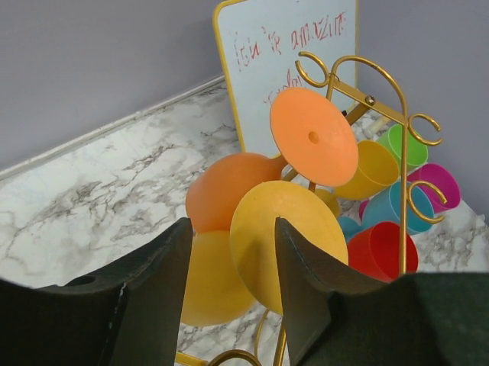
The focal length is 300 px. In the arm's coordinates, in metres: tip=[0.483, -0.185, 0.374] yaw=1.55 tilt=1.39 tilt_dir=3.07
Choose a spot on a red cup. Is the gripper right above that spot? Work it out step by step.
Red cup: pixel (383, 249)
Spot straight below the gripper: (231, 226)
Offset right in the picture: about 0.300 m
Offset up in the picture: about 0.081 m (measured in the arm's xy plane; from this camera angle, the point appears below the landing spot)
Picture right, in the arm's axes = (cos(yaw), sin(yaw)) = (cos(1.55), sin(1.55)) = (0.021, 1.000)
Picture up, in the arm's axes = (-sin(yaw), cos(yaw)) = (-1.000, 0.021)
Move = offset right * picture right + offset up * picture up = 0.300 * (0.021, 1.000) + 0.081 * (-1.000, 0.021) = (-0.075, 0.302) m
New position = tip + move = (0.483, -0.185) + (-0.075, 0.302) = (0.408, 0.117) m
Distance to move = sqrt((-0.075)^2 + 0.302^2) = 0.311 m
Lined up (within 0.02 m)? 0.311 >= 0.02, so no
